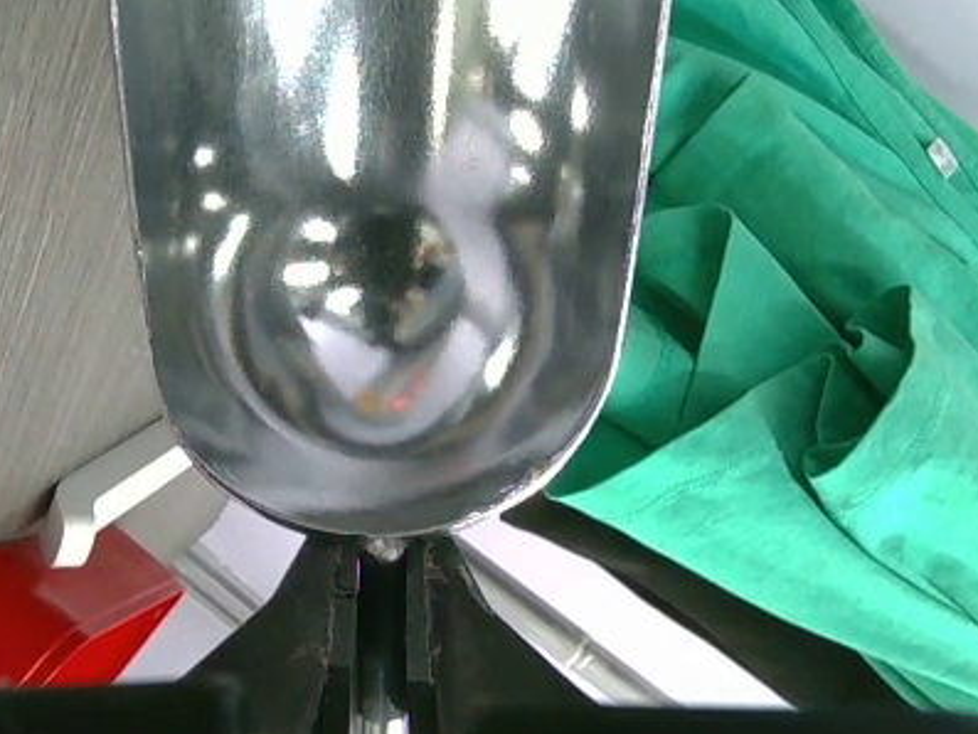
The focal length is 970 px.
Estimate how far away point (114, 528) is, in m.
0.544
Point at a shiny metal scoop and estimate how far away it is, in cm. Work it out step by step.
Position in the image: (390, 28)
Edge pixels: (134, 178), (641, 178)
Size in pixels = 641 - 134 = 507 px
Physical size ~ 5.0 cm
Distance = focal length * physical size / size in pixels = 970 * 5.0 / 507 = 9.6 cm
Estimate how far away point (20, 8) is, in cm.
20.0
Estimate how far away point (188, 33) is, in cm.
8.9
